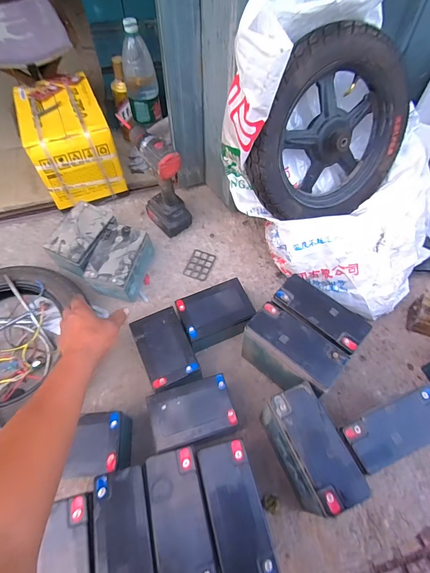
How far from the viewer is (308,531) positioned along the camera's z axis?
56.8 centimetres

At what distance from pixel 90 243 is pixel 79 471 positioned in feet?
1.492

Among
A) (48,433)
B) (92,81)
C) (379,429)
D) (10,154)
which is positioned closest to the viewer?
(48,433)

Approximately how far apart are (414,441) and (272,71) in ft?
1.910

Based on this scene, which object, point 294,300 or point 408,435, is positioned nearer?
point 408,435

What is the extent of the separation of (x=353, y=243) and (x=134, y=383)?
54.8cm

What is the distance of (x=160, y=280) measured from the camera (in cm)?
81.0

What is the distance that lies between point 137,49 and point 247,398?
2.927 feet

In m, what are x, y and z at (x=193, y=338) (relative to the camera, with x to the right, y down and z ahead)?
(-0.043, 0.105, 0.652)

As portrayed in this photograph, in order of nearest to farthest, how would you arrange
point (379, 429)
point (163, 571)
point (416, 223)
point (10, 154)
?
point (163, 571) → point (379, 429) → point (416, 223) → point (10, 154)

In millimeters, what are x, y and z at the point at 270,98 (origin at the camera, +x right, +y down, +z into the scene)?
(82, -278, 476)

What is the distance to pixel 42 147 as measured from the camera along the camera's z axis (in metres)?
0.724

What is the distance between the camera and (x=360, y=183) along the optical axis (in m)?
0.705

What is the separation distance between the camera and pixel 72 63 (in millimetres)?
1465

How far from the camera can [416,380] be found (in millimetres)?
716

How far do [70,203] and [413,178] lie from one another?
81.8cm

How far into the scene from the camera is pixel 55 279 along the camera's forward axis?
72.3 centimetres

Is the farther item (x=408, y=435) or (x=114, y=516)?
(x=408, y=435)

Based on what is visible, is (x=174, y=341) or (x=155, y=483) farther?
(x=174, y=341)

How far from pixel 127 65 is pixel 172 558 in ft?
3.397

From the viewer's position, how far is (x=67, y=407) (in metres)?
0.385

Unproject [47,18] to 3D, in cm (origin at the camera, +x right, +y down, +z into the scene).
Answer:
(-44.5, -71.3, 85.6)

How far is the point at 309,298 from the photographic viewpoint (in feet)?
2.001
